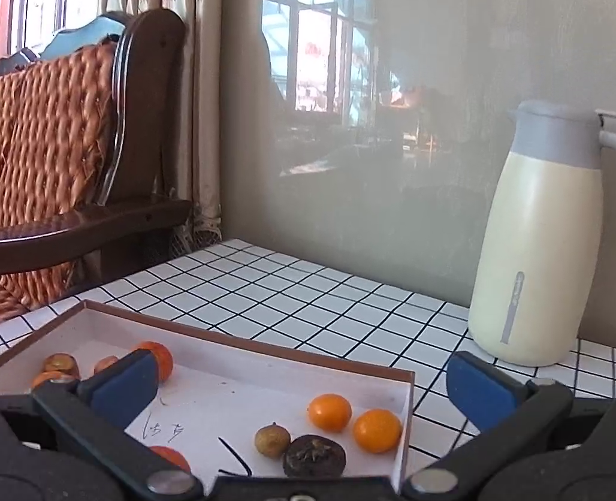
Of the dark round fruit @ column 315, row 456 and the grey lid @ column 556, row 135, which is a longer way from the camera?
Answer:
The grey lid sits farther back.
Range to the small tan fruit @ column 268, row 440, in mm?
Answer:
Approximately 308 mm.
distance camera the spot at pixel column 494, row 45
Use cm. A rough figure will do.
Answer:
Close to 51 cm.
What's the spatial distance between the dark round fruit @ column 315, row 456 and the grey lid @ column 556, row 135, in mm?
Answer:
Around 359 mm.
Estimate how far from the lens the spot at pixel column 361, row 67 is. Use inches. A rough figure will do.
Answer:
Somewhere near 25 in.
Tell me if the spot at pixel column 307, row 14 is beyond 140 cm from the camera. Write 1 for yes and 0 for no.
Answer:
0
